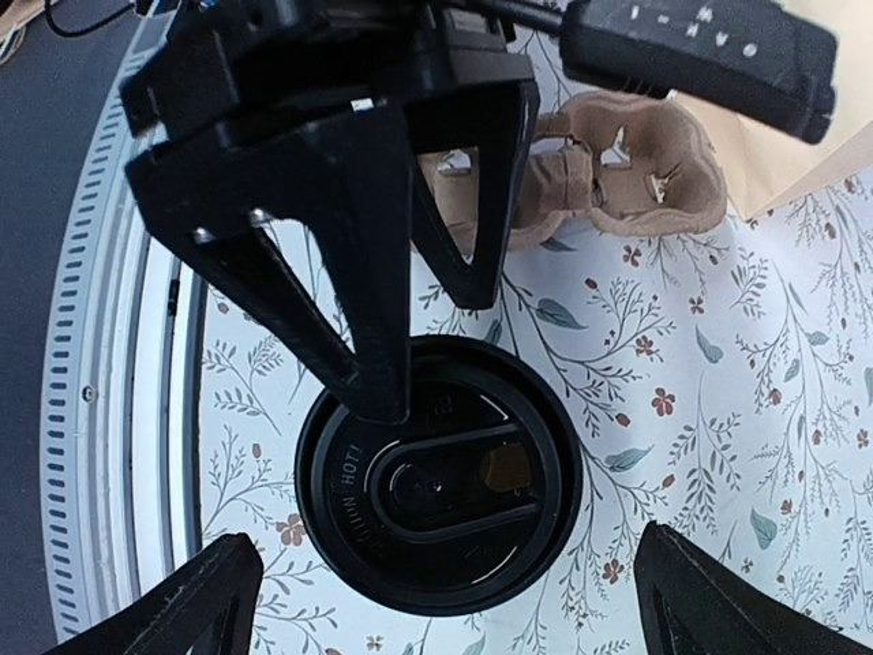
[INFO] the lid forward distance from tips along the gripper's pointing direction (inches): 1.1
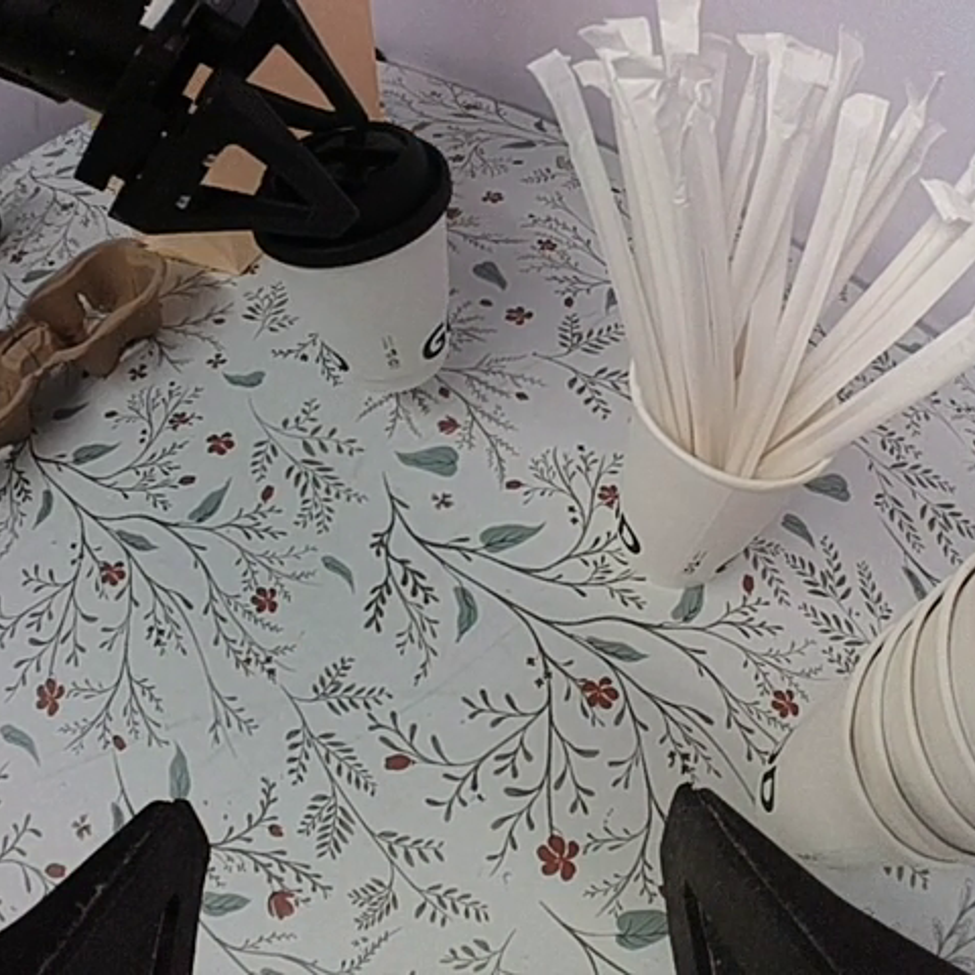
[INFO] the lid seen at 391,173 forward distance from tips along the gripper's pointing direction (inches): 9.1
